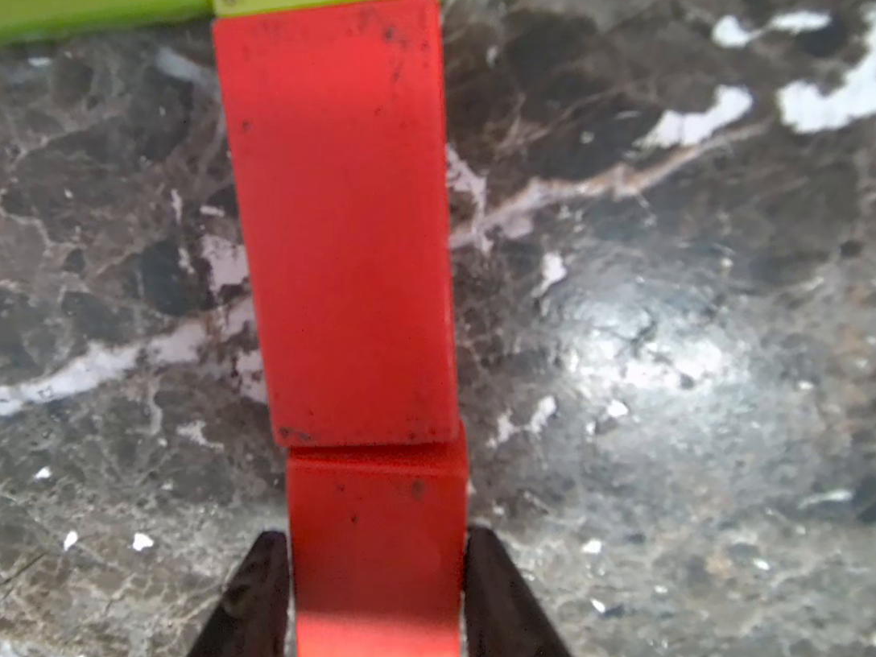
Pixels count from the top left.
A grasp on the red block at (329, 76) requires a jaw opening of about 2.9 cm.
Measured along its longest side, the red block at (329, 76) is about 5.9 cm.
